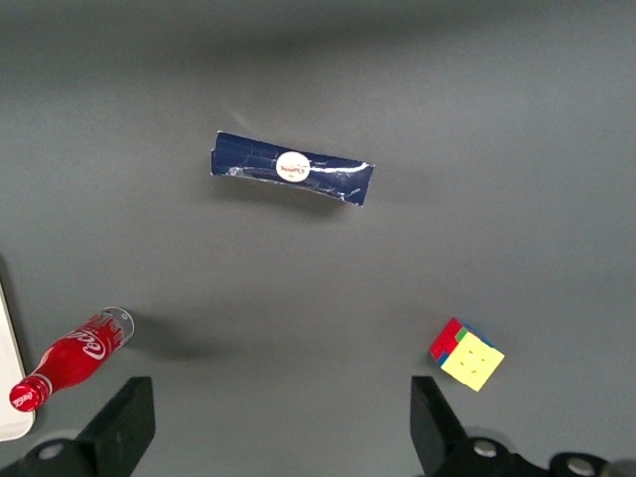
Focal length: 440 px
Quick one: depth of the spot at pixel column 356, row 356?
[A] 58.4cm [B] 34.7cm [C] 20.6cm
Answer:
[A]
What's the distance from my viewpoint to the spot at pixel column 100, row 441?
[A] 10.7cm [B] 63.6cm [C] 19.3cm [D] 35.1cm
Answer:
[A]
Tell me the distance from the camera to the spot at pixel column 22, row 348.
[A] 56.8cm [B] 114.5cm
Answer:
[A]
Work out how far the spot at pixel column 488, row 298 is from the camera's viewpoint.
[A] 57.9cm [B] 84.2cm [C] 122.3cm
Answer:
[A]
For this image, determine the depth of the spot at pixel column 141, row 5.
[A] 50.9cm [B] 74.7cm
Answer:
[A]
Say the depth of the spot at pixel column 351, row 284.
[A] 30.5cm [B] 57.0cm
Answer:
[B]
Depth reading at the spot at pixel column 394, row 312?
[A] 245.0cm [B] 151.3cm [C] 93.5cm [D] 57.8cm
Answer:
[D]
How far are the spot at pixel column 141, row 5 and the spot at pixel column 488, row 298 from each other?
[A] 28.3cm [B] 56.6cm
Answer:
[B]
